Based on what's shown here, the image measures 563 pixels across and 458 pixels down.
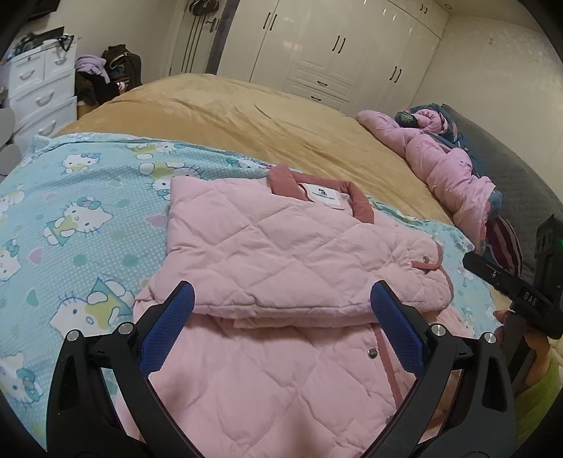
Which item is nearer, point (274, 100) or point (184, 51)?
point (274, 100)

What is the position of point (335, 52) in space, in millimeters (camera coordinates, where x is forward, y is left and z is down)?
(1808, -606, -1922)

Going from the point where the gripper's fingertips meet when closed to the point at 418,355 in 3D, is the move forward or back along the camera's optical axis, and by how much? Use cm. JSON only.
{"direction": "back", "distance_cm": 7.2}

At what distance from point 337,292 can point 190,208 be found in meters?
0.192

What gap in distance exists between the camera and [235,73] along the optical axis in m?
1.971

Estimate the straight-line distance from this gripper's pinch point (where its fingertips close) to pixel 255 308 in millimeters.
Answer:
72

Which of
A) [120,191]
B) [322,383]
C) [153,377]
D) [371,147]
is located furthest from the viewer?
[371,147]

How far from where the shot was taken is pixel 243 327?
196mm

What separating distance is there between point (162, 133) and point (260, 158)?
26.8 centimetres

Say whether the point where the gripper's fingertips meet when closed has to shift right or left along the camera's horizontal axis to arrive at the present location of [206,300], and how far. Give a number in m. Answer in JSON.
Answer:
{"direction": "left", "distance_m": 0.067}

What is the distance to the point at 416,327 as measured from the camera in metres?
0.069

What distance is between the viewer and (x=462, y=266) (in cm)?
50.5

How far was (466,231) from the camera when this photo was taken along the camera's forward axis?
65.2cm

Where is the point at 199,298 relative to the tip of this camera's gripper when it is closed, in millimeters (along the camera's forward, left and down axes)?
(46, 73, 31)

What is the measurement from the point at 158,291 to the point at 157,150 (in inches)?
13.26

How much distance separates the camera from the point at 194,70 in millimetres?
2114

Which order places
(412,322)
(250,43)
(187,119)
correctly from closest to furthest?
(412,322)
(187,119)
(250,43)

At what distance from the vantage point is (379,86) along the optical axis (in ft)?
6.748

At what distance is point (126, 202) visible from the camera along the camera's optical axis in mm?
283

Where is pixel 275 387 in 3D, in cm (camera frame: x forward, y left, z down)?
(16.3, 0.5, 15.4)

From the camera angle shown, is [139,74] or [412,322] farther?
[139,74]

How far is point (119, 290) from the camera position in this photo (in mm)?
192

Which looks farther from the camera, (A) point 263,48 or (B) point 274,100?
(A) point 263,48

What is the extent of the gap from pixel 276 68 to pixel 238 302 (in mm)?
2532

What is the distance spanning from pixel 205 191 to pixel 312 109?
1186 millimetres

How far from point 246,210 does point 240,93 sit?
1031 mm

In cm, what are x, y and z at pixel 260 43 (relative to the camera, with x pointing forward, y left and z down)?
(173.7, 22.1, -195.3)
